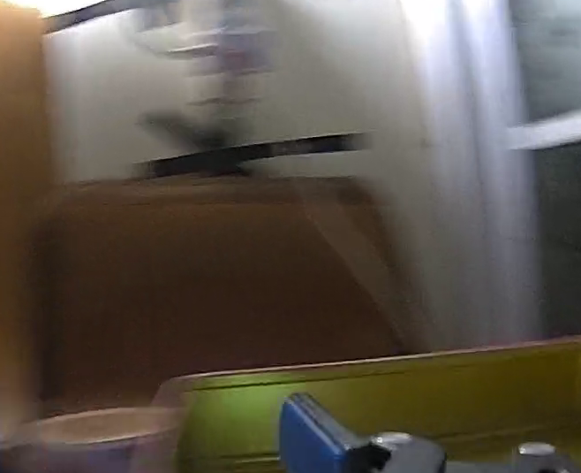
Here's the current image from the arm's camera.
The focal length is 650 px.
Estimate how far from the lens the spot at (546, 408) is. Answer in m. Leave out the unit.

0.433

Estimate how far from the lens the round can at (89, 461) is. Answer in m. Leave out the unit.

0.336

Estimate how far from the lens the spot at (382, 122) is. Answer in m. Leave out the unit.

0.717

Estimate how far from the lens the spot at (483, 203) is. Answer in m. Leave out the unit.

0.708

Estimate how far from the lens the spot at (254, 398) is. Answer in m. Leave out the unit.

0.394

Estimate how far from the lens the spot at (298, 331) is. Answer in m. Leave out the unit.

0.606

